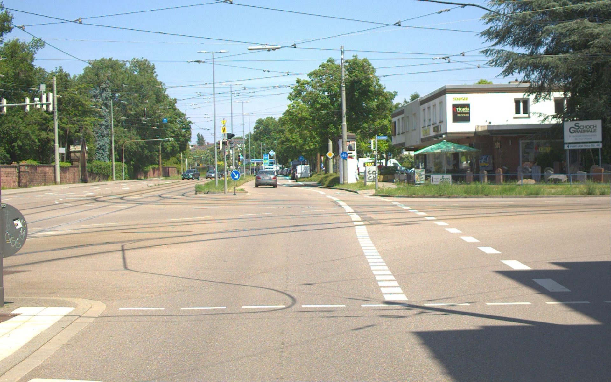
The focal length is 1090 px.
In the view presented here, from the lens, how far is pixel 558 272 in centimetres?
1542

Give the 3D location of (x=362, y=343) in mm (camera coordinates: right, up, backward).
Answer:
(525, -1370, -9618)

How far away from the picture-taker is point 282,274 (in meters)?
15.5

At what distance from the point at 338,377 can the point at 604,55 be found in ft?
195

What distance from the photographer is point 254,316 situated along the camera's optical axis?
37.5 ft

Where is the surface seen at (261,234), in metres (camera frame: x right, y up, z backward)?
(-0.94, -1.07, -24.59)

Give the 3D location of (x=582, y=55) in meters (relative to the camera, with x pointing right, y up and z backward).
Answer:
(15.03, 7.05, -58.63)

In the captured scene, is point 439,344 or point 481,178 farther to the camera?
point 481,178

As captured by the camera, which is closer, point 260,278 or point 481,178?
point 260,278

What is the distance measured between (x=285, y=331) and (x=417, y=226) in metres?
16.8

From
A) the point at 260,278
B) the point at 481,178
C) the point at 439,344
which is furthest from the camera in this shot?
the point at 481,178

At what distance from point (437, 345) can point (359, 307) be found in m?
2.69

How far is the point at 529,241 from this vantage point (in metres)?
21.5

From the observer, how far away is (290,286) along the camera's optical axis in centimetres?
1391

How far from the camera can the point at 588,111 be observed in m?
63.9

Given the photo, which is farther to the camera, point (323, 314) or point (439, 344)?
point (323, 314)

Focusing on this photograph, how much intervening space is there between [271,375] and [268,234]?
1635 cm

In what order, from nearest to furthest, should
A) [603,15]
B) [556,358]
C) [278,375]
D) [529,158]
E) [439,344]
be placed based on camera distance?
[278,375] → [556,358] → [439,344] → [603,15] → [529,158]

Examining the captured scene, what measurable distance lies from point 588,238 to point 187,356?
47.4 ft

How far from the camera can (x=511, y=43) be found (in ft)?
218

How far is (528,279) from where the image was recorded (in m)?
14.6

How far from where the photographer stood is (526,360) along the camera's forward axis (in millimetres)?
8701

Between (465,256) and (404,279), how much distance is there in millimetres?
3825
